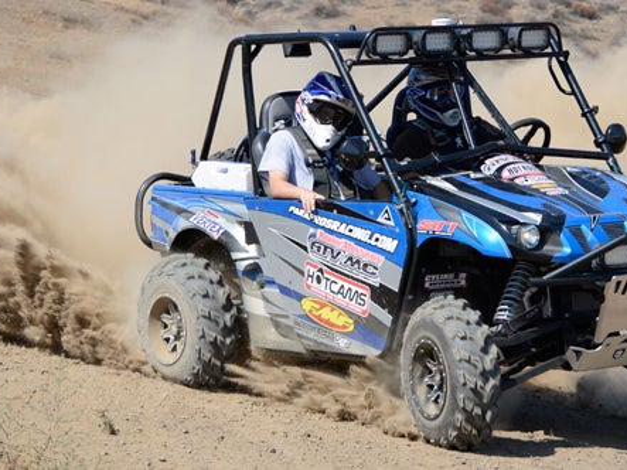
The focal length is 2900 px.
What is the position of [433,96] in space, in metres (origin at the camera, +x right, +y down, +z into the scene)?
(0.75, -0.86, 18.04)

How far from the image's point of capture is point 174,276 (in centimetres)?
1877

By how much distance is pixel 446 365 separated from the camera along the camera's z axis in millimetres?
14827

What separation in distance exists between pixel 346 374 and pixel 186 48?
27.2m

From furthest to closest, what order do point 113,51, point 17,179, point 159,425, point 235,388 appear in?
point 113,51 → point 17,179 → point 235,388 → point 159,425

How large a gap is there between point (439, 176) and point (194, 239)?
3.19 meters

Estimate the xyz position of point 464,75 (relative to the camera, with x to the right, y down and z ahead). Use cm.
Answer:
(93, -98, 1789)

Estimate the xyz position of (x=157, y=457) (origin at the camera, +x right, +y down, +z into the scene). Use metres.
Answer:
(-0.75, 1.08, 14.06)

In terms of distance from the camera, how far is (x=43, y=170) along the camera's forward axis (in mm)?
29060

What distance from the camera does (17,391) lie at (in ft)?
55.6

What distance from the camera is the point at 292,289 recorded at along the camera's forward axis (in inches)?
686

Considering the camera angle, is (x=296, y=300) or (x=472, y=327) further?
(x=296, y=300)

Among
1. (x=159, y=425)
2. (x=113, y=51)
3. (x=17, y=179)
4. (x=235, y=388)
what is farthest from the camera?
(x=113, y=51)

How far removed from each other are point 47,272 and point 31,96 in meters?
25.1

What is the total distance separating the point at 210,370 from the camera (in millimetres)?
18340

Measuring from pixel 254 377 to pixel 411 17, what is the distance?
173ft

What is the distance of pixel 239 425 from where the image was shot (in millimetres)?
16055

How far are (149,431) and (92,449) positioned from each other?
1165 millimetres

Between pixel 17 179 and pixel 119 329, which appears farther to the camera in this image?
pixel 17 179

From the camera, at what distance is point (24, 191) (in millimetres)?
26809

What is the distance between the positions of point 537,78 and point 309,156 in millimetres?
23377

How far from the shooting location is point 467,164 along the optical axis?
17.1 metres

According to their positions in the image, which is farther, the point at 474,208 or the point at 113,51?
the point at 113,51
